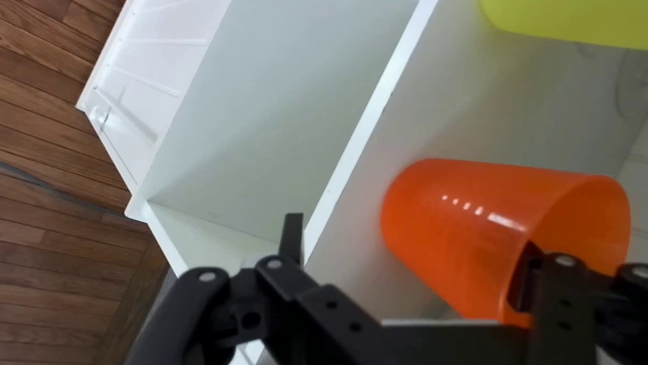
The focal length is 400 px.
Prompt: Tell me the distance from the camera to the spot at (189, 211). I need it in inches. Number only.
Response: 16.5

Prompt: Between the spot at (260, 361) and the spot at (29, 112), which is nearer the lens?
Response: spot at (260, 361)

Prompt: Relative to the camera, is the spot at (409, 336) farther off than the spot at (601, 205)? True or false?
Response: False

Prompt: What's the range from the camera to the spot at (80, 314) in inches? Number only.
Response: 49.5

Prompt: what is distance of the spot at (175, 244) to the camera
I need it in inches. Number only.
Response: 12.5

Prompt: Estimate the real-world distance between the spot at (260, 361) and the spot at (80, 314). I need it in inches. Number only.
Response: 52.5

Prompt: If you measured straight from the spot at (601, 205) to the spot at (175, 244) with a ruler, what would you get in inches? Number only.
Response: 11.0

